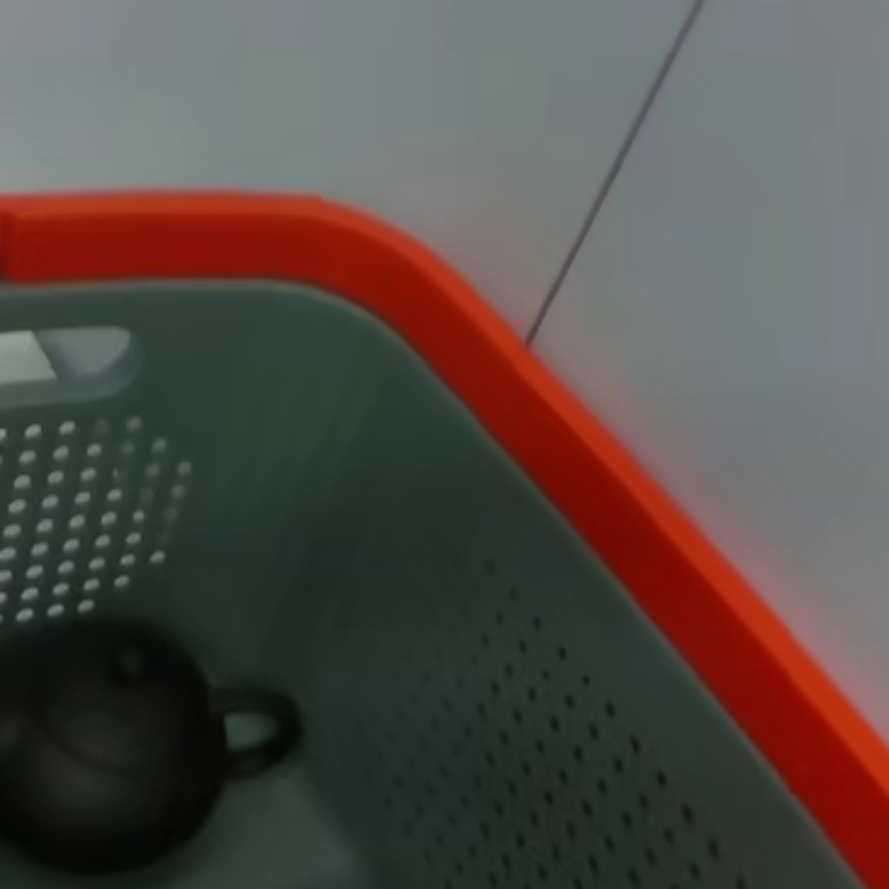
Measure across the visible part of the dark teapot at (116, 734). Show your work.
True span ≈ 7.4 cm
Edge pixels: (32, 636), (195, 827)
Apparent span = √((195 - 32)² + (827 - 636)²) = 251 px
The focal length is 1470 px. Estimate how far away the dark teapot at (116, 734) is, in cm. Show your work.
Depth = focal length × true span / apparent span = 1470 × 7.4 / 251 = 43.3 cm
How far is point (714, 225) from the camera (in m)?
0.342
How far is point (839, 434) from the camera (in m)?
0.324
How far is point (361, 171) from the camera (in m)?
0.443
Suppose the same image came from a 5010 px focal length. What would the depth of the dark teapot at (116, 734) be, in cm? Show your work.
Depth = focal length × true span / apparent span = 5010 × 7.4 / 251 = 147.7 cm
